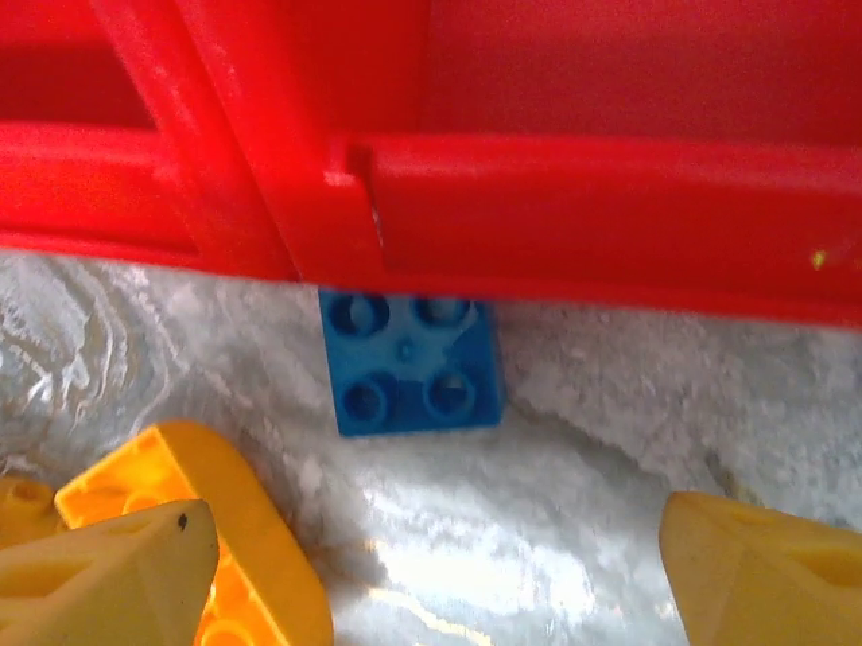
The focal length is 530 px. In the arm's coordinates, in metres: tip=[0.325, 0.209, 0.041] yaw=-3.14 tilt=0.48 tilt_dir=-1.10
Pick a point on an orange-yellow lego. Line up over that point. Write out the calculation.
Orange-yellow lego: at (257, 540)
Spot straight below the gripper: (462, 480)
Offset right in the image: about -0.041 m
Offset up in the image: about -0.010 m
Image right, in the arm's axes = (cos(yaw), sin(yaw)) = (cos(-3.14), sin(-3.14)) = (-1.000, -0.002)
Image up, in the arm's axes = (-sin(yaw), cos(yaw)) = (0.002, -1.000)
Move = offset right * image right + offset up * image up = -0.041 * (-1.000, -0.002) + (-0.010) * (0.002, -1.000) = (0.041, 0.010) m
Target = tip + move = (0.325, 0.209) + (0.041, 0.010) = (0.366, 0.219) m
Length of the move = sqrt(0.041^2 + 0.010^2) = 0.042 m
Already lined up (within 0.02 m)? 0.042 >= 0.02, so no
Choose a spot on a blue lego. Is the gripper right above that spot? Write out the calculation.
Blue lego: at (411, 365)
Spot straight below the gripper: (462, 480)
Offset right in the image: about -0.006 m
Offset up in the image: about 0.028 m
Image right, in the arm's axes = (cos(yaw), sin(yaw)) = (cos(-3.14), sin(-3.14)) = (-1.000, -0.002)
Image up, in the arm's axes = (-sin(yaw), cos(yaw)) = (0.002, -1.000)
Move = offset right * image right + offset up * image up = -0.006 * (-1.000, -0.002) + 0.028 * (0.002, -1.000) = (0.006, -0.028) m
Target = tip + move = (0.325, 0.209) + (0.006, -0.028) = (0.331, 0.181) m
Length of the move = sqrt(0.006^2 + (-0.028)^2) = 0.029 m
Lined up (within 0.02 m)? 0.029 >= 0.02, so no
